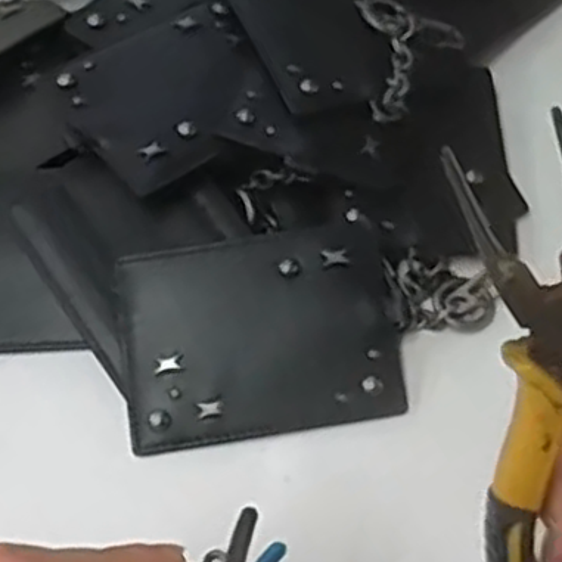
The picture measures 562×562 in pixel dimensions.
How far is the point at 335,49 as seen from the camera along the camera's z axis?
40.6 cm

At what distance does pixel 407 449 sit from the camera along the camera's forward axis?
34.6 cm

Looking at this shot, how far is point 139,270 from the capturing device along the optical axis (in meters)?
0.38

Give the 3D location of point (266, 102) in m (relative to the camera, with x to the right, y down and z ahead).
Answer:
(-0.006, -0.072, 0.396)

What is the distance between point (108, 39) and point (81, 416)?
0.544 feet

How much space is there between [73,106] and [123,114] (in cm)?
2.1

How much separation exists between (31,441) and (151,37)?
177mm

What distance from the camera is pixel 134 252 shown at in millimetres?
381

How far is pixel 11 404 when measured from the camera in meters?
0.37

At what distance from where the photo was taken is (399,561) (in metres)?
0.33

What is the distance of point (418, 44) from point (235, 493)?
201 mm

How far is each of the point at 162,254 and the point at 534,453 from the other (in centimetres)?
18.6

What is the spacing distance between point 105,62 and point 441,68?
0.463 ft

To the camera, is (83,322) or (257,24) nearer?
(83,322)

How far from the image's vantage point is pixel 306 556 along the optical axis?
0.33m

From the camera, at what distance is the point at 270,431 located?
0.35 metres

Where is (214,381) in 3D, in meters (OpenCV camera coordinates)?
(-0.024, 0.037, 0.358)

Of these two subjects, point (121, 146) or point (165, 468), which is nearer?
point (165, 468)

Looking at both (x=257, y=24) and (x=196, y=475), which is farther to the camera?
(x=257, y=24)

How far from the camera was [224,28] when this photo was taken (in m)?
0.42

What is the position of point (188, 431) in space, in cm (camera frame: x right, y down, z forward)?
(-3.4, 5.5, 35.3)
